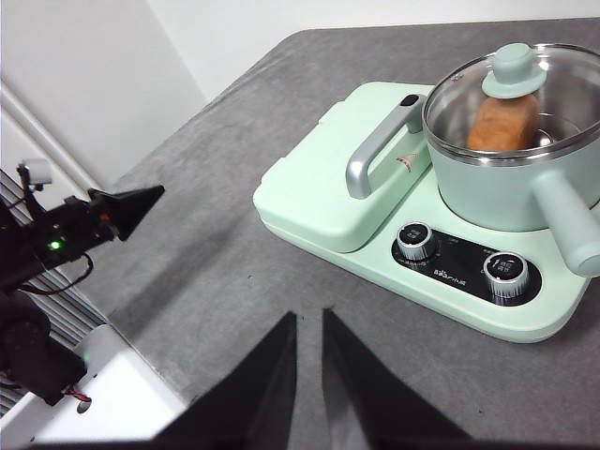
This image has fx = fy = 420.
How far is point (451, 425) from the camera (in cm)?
7.0
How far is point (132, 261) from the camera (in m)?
0.664
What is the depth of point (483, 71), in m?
0.392
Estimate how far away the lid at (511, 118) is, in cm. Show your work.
True size ~ 9.9 cm
Edges: (511, 44), (511, 165)
Size in the image = 165 - 44 = 121 px
Depth = focal length * true size / size in the image = 420 * 9.9 / 121 = 34.4 cm
